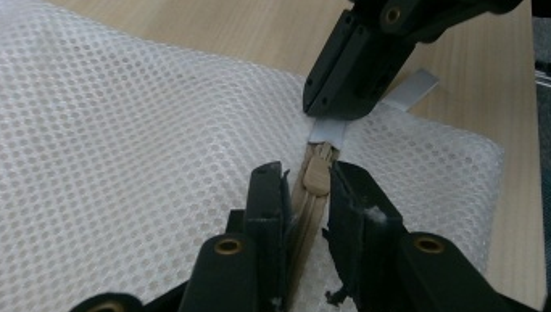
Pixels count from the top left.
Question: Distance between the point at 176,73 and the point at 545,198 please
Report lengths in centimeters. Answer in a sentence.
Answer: The point at 176,73 and the point at 545,198 sit about 20.4 cm from each other.

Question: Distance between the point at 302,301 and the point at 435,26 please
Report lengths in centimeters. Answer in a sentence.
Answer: The point at 302,301 and the point at 435,26 sit about 8.9 cm from each other.

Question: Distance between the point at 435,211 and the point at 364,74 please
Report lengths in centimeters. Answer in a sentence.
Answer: The point at 435,211 and the point at 364,74 sit about 5.5 cm from each other.

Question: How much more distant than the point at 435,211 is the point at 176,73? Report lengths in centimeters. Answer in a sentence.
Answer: Along the optical axis, the point at 176,73 lies beyond the point at 435,211 by 2.7 cm.

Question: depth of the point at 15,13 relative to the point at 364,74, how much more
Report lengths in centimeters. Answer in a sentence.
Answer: Taking the point at 364,74 as the reference, the point at 15,13 is farther away by 3.7 cm.

